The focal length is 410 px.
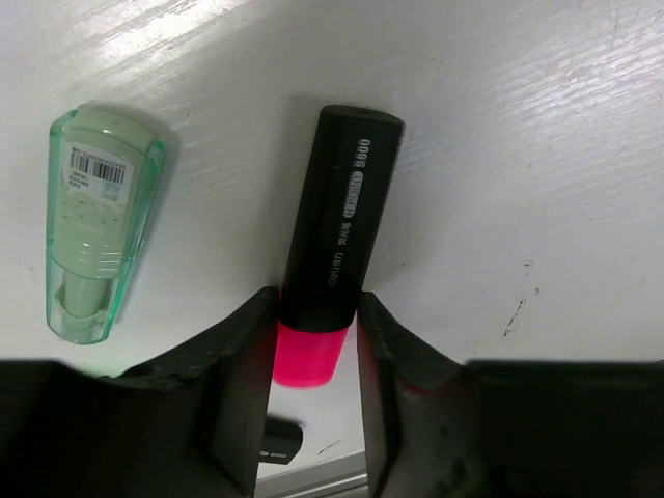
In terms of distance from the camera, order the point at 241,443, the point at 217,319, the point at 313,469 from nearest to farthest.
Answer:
the point at 241,443, the point at 217,319, the point at 313,469

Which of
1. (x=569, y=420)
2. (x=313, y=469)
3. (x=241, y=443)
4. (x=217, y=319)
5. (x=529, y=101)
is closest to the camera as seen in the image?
(x=569, y=420)

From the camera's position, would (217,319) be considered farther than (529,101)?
Yes

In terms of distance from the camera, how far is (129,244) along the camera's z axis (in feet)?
0.399

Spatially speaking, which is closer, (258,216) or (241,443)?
(241,443)

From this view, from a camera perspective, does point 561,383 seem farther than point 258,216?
No

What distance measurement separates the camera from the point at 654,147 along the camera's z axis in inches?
5.05

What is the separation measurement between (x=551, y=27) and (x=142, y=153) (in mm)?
113

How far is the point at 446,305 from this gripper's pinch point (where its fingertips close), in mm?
53

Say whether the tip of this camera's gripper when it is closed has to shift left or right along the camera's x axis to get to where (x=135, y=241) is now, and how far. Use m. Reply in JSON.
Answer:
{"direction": "left", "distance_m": 0.054}

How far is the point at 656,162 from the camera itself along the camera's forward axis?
0.430ft

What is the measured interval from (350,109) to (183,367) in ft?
0.252

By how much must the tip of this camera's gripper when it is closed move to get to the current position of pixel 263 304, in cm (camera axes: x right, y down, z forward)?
(-1.5, -0.1, -2.3)

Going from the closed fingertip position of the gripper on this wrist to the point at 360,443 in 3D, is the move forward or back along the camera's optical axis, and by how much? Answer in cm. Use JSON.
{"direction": "forward", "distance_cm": 6.4}

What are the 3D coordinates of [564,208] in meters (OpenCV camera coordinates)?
(0.080, -0.015, 0.139)

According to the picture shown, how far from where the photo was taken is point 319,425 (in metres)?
0.201

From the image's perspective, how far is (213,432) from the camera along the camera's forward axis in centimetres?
7.5

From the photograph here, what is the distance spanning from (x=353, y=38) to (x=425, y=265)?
3.12 inches

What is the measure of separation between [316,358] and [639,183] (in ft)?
0.411

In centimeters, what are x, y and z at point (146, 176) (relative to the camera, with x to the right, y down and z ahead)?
(-5.0, -2.1, 11.0)

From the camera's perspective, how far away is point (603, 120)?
12.2cm

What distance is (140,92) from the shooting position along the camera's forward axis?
4.23 inches

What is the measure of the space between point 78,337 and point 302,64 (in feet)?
0.387

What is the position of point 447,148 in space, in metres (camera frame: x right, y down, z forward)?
(0.035, -0.031, 0.123)

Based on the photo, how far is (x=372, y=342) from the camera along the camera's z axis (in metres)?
0.094

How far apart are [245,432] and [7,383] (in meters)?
0.076

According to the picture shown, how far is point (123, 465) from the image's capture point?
5.0 centimetres
